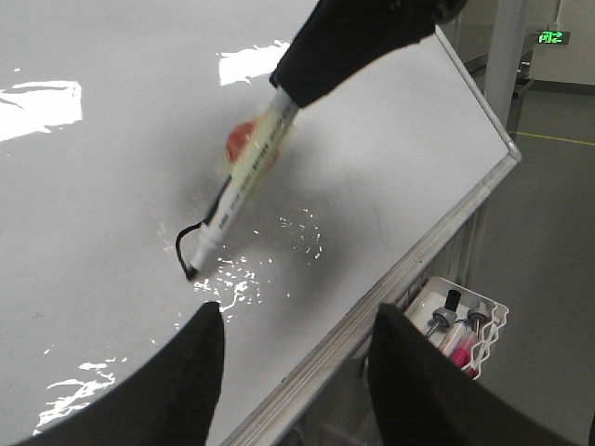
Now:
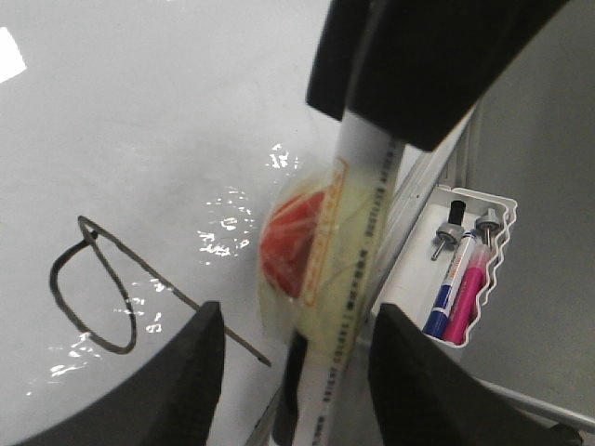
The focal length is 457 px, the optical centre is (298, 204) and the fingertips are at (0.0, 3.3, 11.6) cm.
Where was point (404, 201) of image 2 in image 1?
[409, 262]
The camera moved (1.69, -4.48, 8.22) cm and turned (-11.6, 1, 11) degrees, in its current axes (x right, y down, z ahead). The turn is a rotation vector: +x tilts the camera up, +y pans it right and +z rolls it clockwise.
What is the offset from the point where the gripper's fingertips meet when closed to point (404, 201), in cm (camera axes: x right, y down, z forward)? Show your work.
Match in image 1: (409, 262)
Lens distortion: small
With the camera's turn undone = (409, 262) rotated by (11.6, -1, -11) degrees = (401, 148)
Parallax in y = 148 - 201 = -53 px
Pixels from centre = 148 - 204 = -56 px
Depth = (focal length * move down - pixels from centre * move ahead) / parallax = (457 * (-4.48) - (-56) * 8.22) / (-53) = (-2047.36 - (-460.32)) / (-53) = -1587.04 / (-53) = 29.9 cm
Right of the camera = (x - centre x) * depth / focal length = (404 - 298) * 29.9 / 457 = 6.9 cm
Down from the camera = (y - centre y) * depth / focal length = (201 - 204) * 29.9 / 457 = -0.2 cm
Offset = (right, down, depth) - fingertips = (6.9, -0.2, 29.9) - (0.0, 3.3, 11.6) = (6.9, -3.5, 18.3) cm
Between the fingers? no
